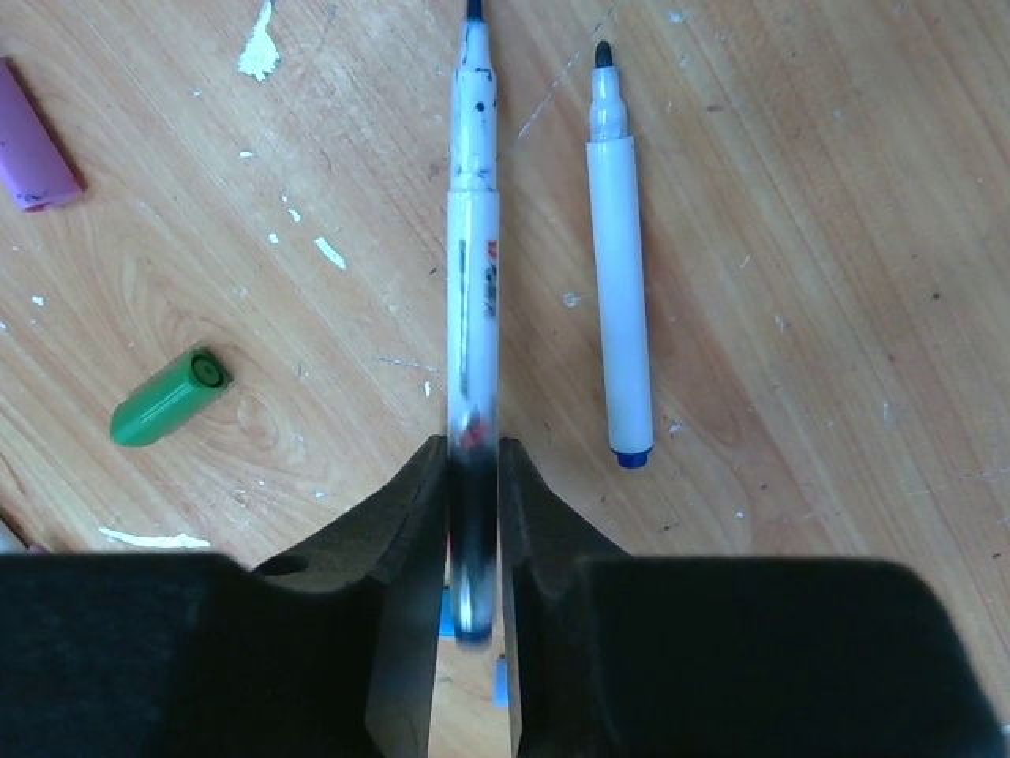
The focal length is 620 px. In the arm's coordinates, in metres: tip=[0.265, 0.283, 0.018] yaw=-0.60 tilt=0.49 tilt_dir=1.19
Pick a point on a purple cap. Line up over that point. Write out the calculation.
Purple cap: pixel (32, 158)
Going straight down, the gripper lands at: (473, 455)
Offset right in the picture ~ -0.094 m
Offset up in the picture ~ 0.068 m
Picture right, in the arm's axes = (cos(yaw), sin(yaw)) = (cos(-0.60), sin(-0.60)) = (0.825, -0.565)
Picture up, in the arm's axes = (-sin(yaw), cos(yaw)) = (0.565, 0.825)
Move = offset right * picture right + offset up * picture up = -0.094 * (0.825, -0.565) + 0.068 * (0.565, 0.825) = (-0.039, 0.109) m
Target = tip + move = (0.265, 0.283) + (-0.039, 0.109) = (0.226, 0.392) m
Length of the move = sqrt((-0.039)**2 + 0.109**2) = 0.116 m
Lined up before moving (within 0.02 m)? 0.116 >= 0.02, so no
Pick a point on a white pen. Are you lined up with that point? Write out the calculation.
White pen: pixel (474, 237)
Going straight down, the gripper lands at: (473, 455)
Offset right in the picture ~ 0.001 m
Offset up in the picture ~ 0.054 m
Picture right, in the arm's axes = (cos(yaw), sin(yaw)) = (cos(-0.60), sin(-0.60)) = (0.825, -0.565)
Picture up, in the arm's axes = (-sin(yaw), cos(yaw)) = (0.565, 0.825)
Move = offset right * picture right + offset up * picture up = 0.001 * (0.825, -0.565) + 0.054 * (0.565, 0.825) = (0.031, 0.044) m
Target = tip + move = (0.265, 0.283) + (0.031, 0.044) = (0.296, 0.327) m
Length of the move = sqrt(0.031**2 + 0.044**2) = 0.054 m
Lined up (within 0.02 m)? 0.054 >= 0.02, so no
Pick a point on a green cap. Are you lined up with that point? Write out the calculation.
Green cap: pixel (168, 398)
Going straight down, the gripper lands at: (473, 455)
Offset right in the picture ~ -0.074 m
Offset up in the picture ~ 0.014 m
Picture right, in the arm's axes = (cos(yaw), sin(yaw)) = (cos(-0.60), sin(-0.60)) = (0.825, -0.565)
Picture up, in the arm's axes = (-sin(yaw), cos(yaw)) = (0.565, 0.825)
Move = offset right * picture right + offset up * picture up = -0.074 * (0.825, -0.565) + 0.014 * (0.565, 0.825) = (-0.053, 0.053) m
Target = tip + move = (0.265, 0.283) + (-0.053, 0.053) = (0.212, 0.336) m
Length of the move = sqrt((-0.053)**2 + 0.053**2) = 0.075 m
Lined up (within 0.02 m)? 0.075 >= 0.02, so no
